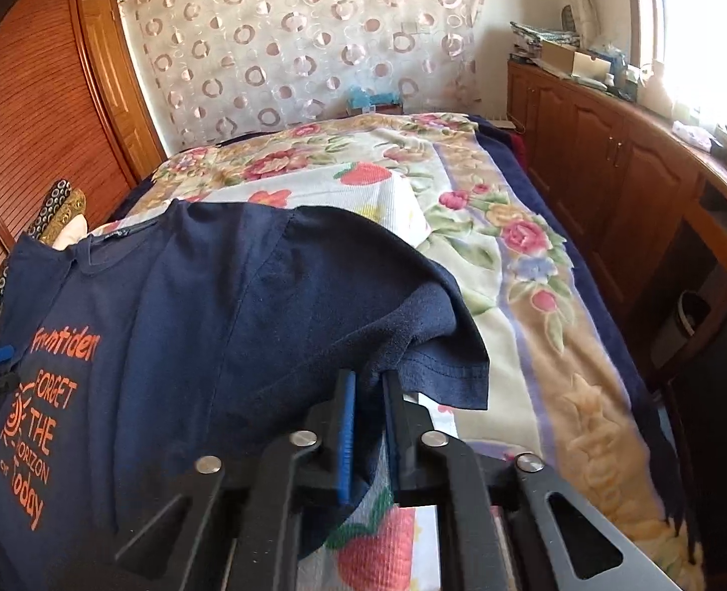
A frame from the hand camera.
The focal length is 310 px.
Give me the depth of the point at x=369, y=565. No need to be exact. Roughly 9 centimeters.
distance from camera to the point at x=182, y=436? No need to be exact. Somewhere near 14 centimeters.
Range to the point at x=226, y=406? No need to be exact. It's 15 centimeters away.
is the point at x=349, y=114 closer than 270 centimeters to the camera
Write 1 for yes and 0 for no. 1
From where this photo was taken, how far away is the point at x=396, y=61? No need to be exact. The depth is 145 centimeters.
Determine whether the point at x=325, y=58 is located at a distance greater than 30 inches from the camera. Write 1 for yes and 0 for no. 1
